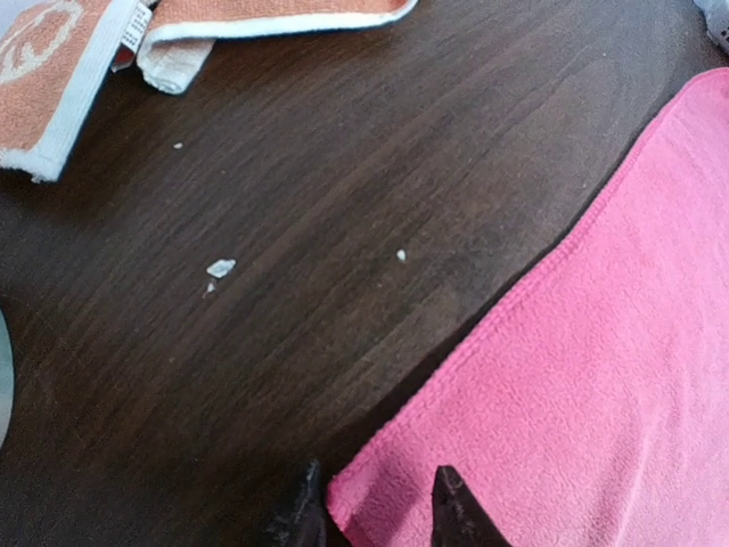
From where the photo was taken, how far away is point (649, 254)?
0.146 meters

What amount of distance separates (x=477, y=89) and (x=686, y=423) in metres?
0.181

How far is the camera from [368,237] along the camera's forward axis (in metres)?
0.119

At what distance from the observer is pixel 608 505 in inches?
4.40

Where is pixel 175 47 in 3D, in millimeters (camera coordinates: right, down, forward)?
(-74, -88, 111)

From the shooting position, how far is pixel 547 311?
125 millimetres

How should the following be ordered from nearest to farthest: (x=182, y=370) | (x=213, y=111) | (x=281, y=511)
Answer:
(x=281, y=511) < (x=182, y=370) < (x=213, y=111)

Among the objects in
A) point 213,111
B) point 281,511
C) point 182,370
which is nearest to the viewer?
point 281,511

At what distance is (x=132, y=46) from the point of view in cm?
9.4

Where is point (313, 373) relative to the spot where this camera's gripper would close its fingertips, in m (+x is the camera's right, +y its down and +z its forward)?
(-0.018, -0.028, 0.012)

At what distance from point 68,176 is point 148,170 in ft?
0.108

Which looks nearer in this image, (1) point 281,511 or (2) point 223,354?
(1) point 281,511

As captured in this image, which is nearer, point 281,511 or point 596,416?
point 281,511

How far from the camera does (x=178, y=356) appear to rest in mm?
97

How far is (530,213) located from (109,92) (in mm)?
171

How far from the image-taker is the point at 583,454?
0.378 ft

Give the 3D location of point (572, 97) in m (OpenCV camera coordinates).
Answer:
(0.102, -0.096, 0.163)

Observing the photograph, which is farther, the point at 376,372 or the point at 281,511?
the point at 376,372

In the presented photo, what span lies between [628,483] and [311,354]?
0.133m

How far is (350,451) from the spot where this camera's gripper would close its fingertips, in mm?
13

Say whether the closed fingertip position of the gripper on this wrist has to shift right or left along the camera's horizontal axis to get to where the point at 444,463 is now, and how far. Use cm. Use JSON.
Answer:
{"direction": "right", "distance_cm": 2.0}

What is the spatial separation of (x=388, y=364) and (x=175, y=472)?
0.229 feet

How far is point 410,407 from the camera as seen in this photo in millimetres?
106

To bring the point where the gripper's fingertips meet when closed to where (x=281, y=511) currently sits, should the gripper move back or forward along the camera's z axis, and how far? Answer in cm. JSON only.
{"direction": "back", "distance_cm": 2.4}

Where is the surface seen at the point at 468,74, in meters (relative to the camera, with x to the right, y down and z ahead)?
(0.042, -0.093, 0.149)

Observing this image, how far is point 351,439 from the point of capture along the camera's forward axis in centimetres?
10.2
